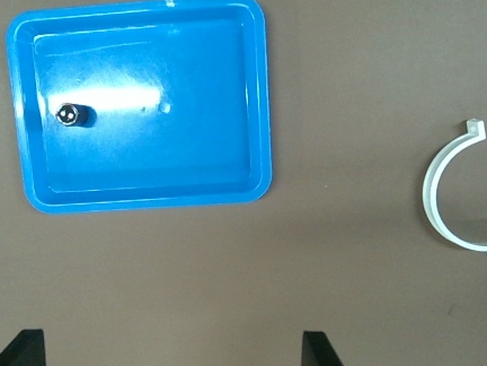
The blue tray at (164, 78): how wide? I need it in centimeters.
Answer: Maybe 33.2 centimeters.
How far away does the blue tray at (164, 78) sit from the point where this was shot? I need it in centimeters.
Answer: 58.6 centimeters or so.
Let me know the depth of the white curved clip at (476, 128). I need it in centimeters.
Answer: I'd say 56.6 centimeters.
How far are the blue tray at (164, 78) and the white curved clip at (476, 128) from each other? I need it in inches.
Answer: My estimate is 16.3 inches.
